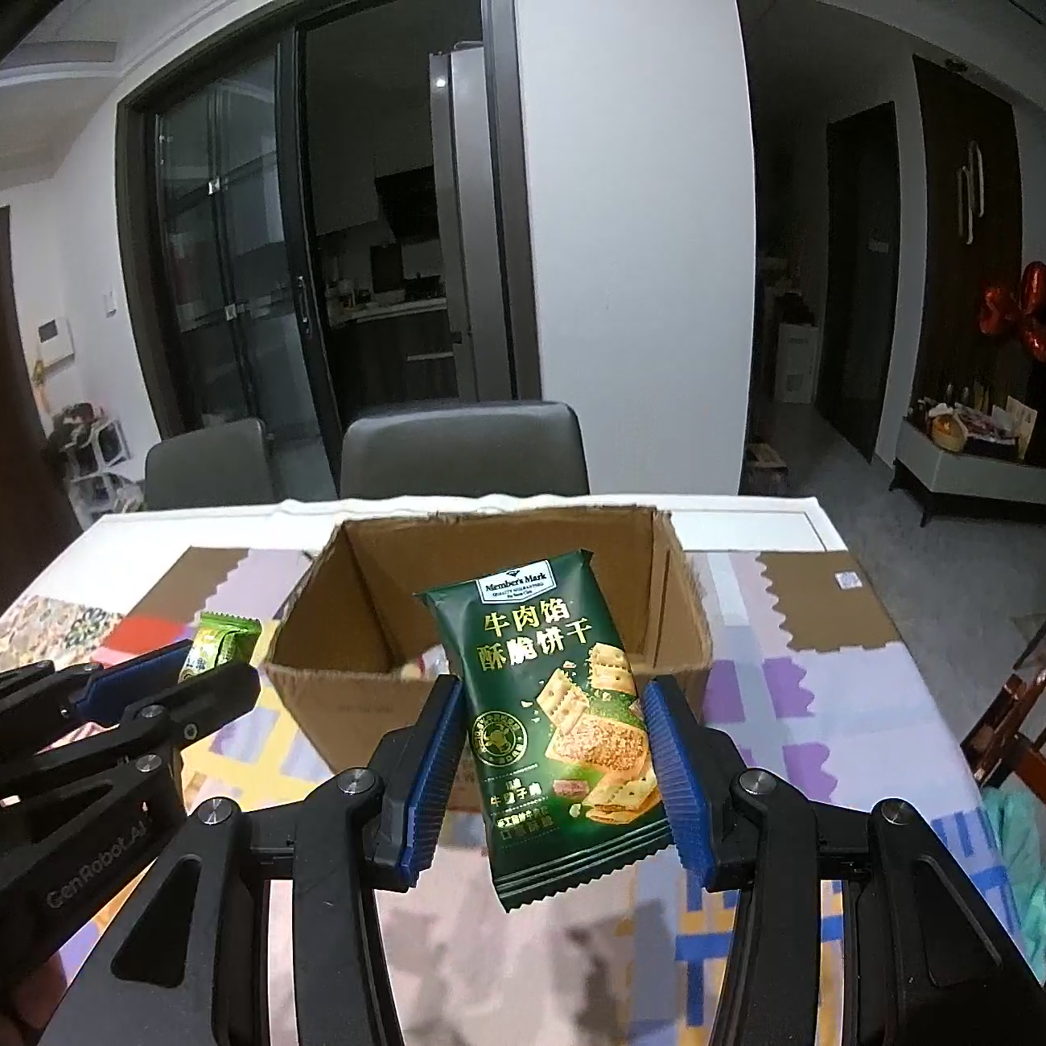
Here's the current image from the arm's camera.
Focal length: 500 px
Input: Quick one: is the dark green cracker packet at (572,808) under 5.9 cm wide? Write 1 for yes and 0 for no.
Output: 1
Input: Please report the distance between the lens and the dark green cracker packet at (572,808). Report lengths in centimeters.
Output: 10.2
